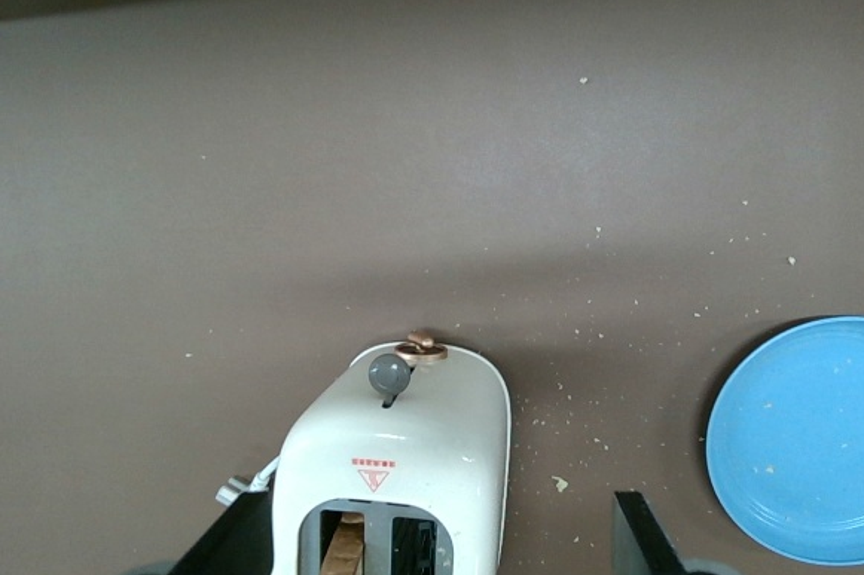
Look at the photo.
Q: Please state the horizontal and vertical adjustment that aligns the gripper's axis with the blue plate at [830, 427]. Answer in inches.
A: right: 11.2 inches / down: 2.9 inches
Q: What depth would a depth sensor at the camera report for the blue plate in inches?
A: around 17.7 inches
